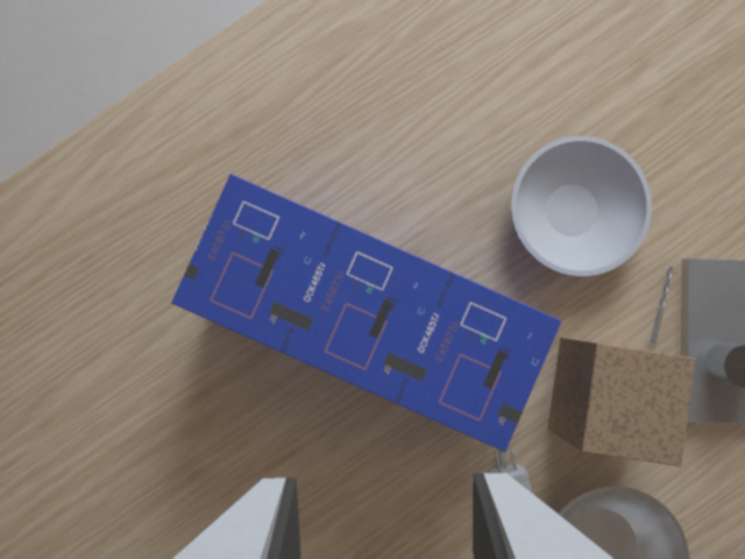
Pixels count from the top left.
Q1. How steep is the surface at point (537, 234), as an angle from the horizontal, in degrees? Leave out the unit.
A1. 34

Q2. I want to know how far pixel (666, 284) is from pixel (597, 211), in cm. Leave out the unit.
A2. 8.3

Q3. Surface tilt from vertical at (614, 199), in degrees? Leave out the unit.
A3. 60

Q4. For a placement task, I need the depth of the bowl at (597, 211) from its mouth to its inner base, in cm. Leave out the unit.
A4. 2.6

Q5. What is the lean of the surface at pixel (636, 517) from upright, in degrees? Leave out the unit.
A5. 48

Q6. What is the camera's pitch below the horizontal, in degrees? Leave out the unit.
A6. 87

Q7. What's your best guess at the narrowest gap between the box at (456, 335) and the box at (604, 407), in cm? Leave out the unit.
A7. 3.7

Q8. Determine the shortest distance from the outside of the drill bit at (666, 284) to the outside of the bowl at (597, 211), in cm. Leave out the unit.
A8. 4.3

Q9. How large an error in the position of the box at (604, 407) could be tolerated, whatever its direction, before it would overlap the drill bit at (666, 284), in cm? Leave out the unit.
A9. 0.9

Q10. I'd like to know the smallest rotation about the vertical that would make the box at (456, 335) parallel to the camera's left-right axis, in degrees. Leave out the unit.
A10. 24

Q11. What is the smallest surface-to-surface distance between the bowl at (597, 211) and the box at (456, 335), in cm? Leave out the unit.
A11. 4.3

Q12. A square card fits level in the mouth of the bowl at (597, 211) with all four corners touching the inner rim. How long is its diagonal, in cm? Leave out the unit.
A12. 10.4

